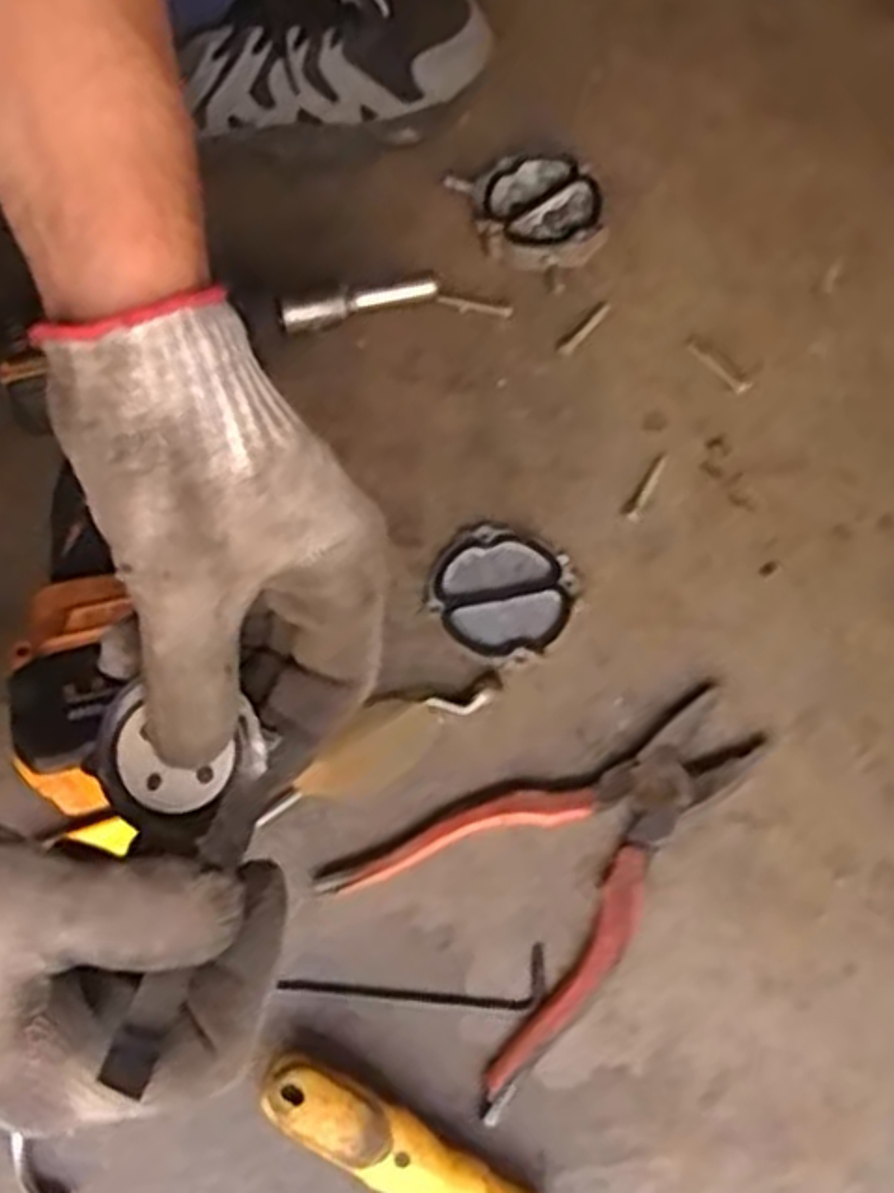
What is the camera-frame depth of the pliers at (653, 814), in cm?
48.9
